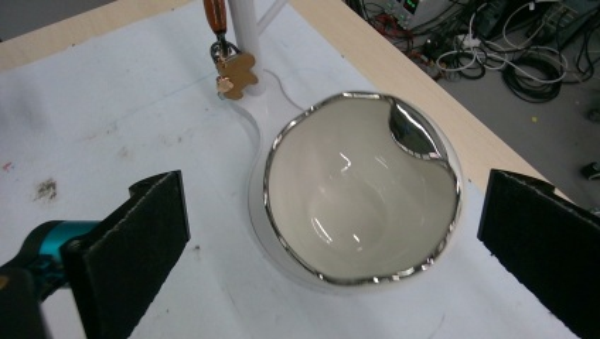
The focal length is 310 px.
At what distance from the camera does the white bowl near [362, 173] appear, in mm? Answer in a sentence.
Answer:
The camera is separated from the white bowl near [362, 173] by 267mm.
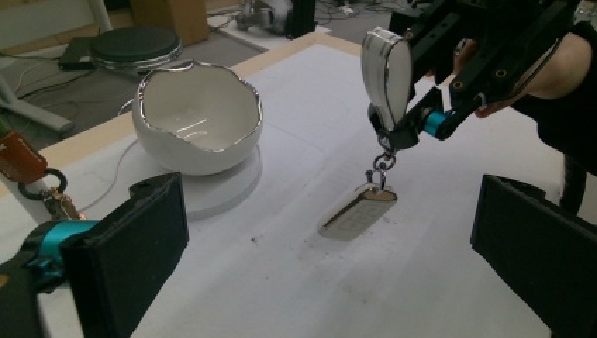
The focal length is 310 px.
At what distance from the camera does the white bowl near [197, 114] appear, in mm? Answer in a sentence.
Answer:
The camera is separated from the white bowl near [197, 114] by 376mm.
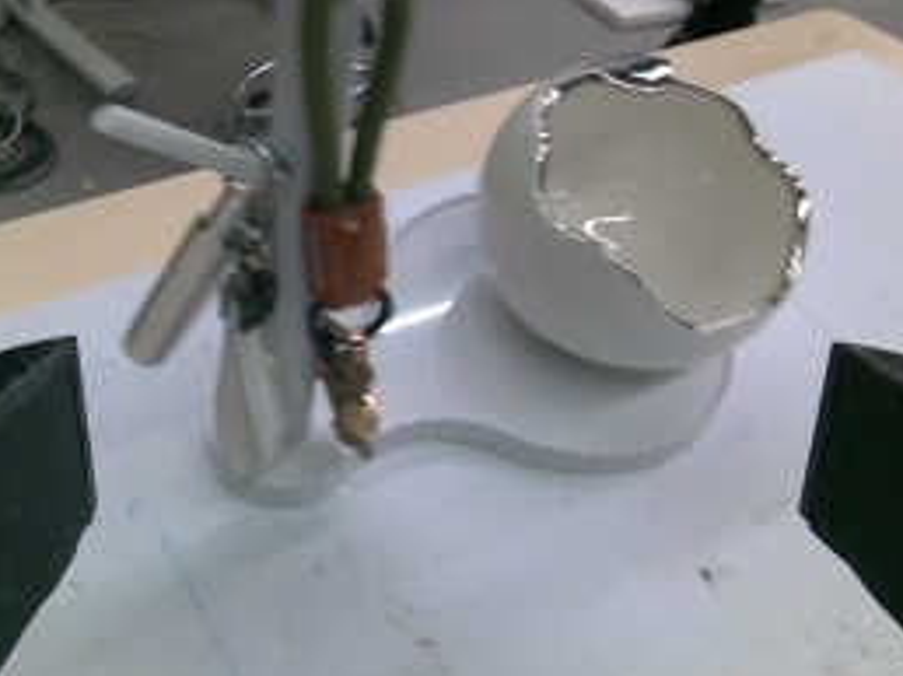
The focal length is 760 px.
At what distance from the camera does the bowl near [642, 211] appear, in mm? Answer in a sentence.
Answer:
The camera is separated from the bowl near [642, 211] by 361mm.
